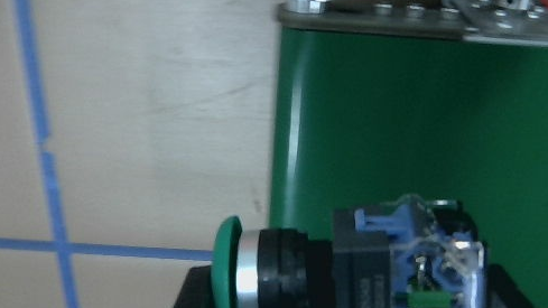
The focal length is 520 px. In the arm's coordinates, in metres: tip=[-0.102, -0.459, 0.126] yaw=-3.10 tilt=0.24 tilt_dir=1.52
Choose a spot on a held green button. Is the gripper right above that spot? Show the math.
Held green button: pixel (355, 292)
Where the gripper would land: (342, 285)
Error right in the image ≈ 0.002 m
Error up in the image ≈ 0.019 m
Image right, in the arm's axes = (cos(yaw), sin(yaw)) = (cos(-3.10), sin(-3.10)) = (-0.999, -0.042)
Image up, in the arm's axes = (-sin(yaw), cos(yaw)) = (0.042, -0.999)
Move = error right × image right + error up × image up = 0.002 × (-0.999, -0.042) + 0.019 × (0.042, -0.999) = (-0.001, -0.019) m
Goal = tip + move = (-0.102, -0.459) + (-0.001, -0.019) = (-0.103, -0.478) m
Length of the move = √((-0.001)² + (-0.019)²) = 0.019 m
Lined up (within 0.02 m)? 0.019 < 0.02, so yes
